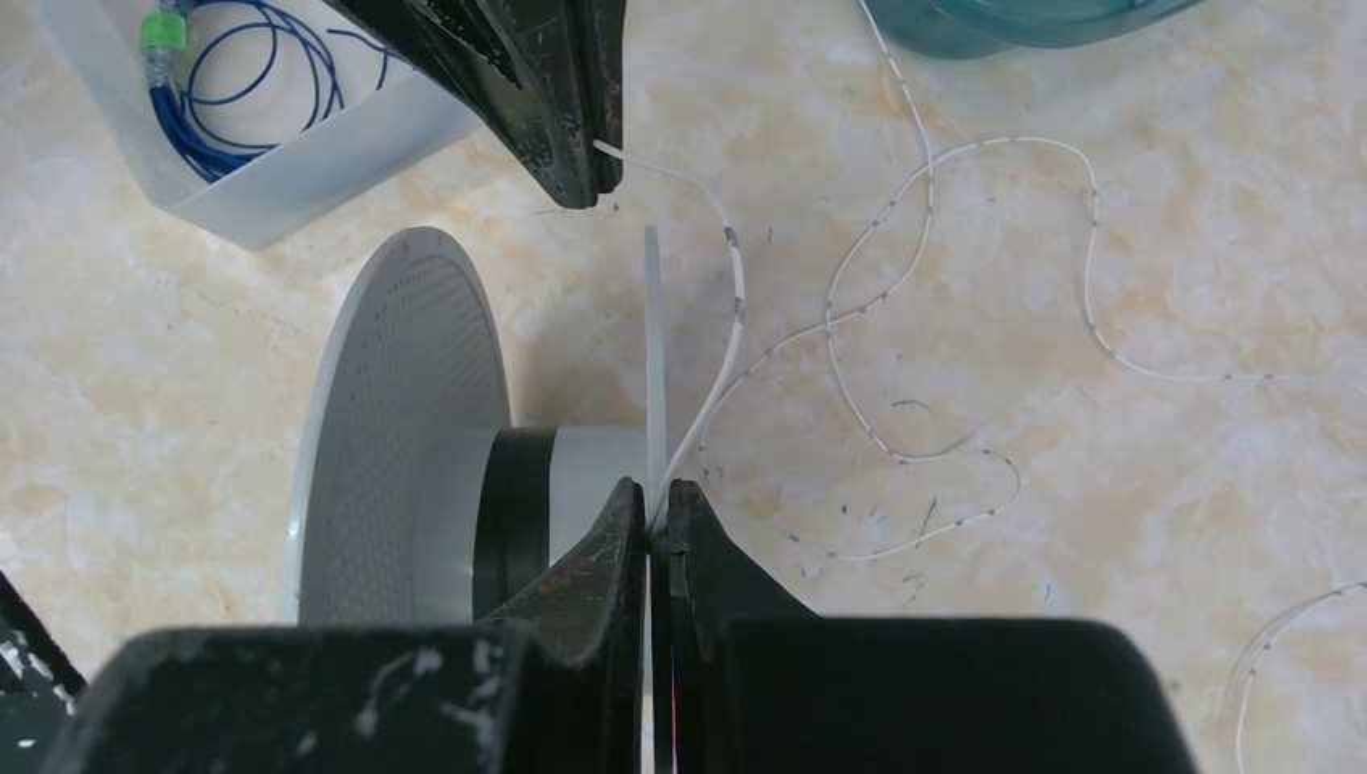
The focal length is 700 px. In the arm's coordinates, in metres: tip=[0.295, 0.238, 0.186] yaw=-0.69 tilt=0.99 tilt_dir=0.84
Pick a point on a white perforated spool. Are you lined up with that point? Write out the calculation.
White perforated spool: at (410, 387)
Where the gripper would land if lowered straight down: (647, 483)
Offset right in the image ≈ -0.063 m
Offset up in the image ≈ 0.024 m
Image right, in the arm's axes = (cos(yaw), sin(yaw)) = (cos(-0.69), sin(-0.69)) = (0.771, -0.637)
Image up, in the arm's axes = (-sin(yaw), cos(yaw)) = (0.637, 0.771)
Move = offset right × image right + offset up × image up = -0.063 × (0.771, -0.637) + 0.024 × (0.637, 0.771) = (-0.033, 0.059) m
Goal = tip + move = (0.295, 0.238) + (-0.033, 0.059) = (0.262, 0.297) m
Distance to move = √((-0.033)² + 0.059²) = 0.068 m
Lined up (within 0.02 m)? 0.068 ≥ 0.02, so no
